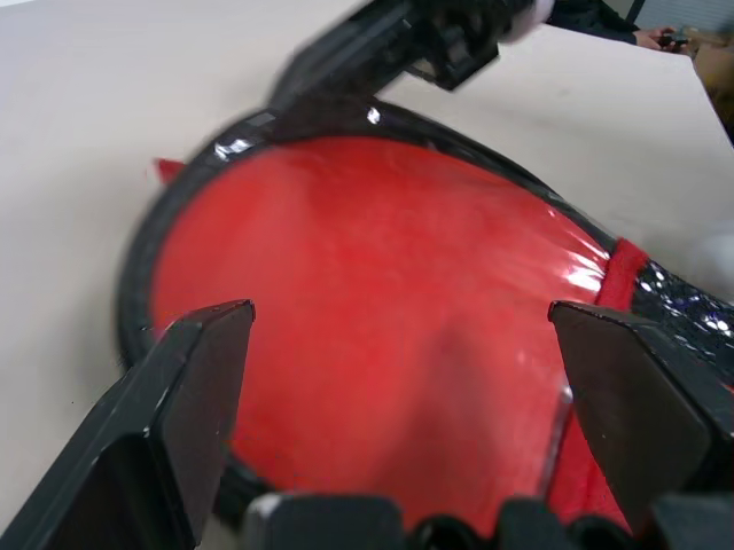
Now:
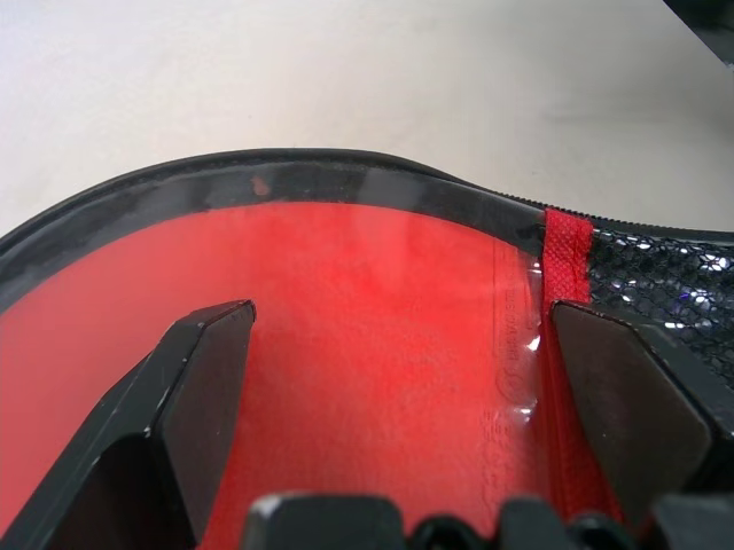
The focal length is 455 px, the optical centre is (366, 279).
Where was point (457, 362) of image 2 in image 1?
[509, 322]
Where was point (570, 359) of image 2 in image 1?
on the gripper
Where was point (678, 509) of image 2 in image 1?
on the gripper
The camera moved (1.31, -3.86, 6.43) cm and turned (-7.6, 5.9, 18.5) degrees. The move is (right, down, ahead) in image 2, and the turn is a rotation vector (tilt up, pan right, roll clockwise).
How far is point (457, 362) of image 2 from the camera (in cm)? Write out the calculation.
Same point in image 1: (509, 322)
Lens distortion: small
With the camera's turn undone = (509, 322) rotated by (7.6, -5.9, -18.5) degrees = (456, 223)
Parallax in y = 223 - 362 = -139 px
Pixels from centre = 223 - 279 = -56 px
Depth = (focal length × move down - pixels from centre × move ahead) / parallax = (455 × (-3.86) - (-56) × 6.43) / (-139) = (-1756.3 - (-360.08)) / (-139) = -1396.22 / (-139) = 10.0 cm
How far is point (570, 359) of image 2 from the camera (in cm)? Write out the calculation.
Same point in image 1: it moves with the camera, so can't triangulate
Depth by eye ≈ 9.4 cm
